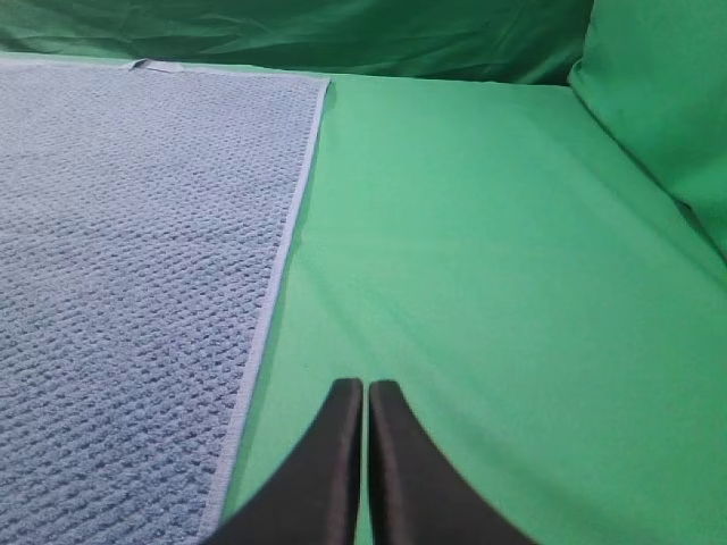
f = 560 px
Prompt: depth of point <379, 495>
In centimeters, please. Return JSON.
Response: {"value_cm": 9.1}

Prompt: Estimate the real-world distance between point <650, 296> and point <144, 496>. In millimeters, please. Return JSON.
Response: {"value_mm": 307}

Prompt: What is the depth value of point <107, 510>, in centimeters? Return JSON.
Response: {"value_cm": 23.3}

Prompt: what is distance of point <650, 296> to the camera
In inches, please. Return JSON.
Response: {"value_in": 14.0}

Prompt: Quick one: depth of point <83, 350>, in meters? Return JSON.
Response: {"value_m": 0.301}

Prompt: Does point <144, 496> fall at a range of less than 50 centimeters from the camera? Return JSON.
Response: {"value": true}

